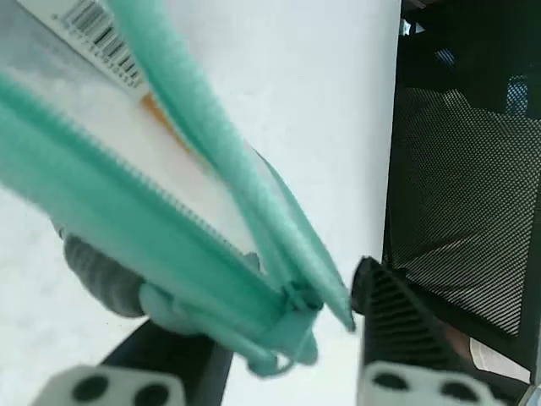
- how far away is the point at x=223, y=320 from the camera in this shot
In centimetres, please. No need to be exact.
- 9 cm
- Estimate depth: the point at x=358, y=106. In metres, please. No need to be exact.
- 0.42 m
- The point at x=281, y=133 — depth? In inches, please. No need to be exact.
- 13 in
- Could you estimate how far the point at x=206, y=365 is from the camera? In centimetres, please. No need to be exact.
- 9 cm
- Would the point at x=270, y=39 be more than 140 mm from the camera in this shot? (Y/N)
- Y
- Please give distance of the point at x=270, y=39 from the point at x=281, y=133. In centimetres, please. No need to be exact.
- 8 cm
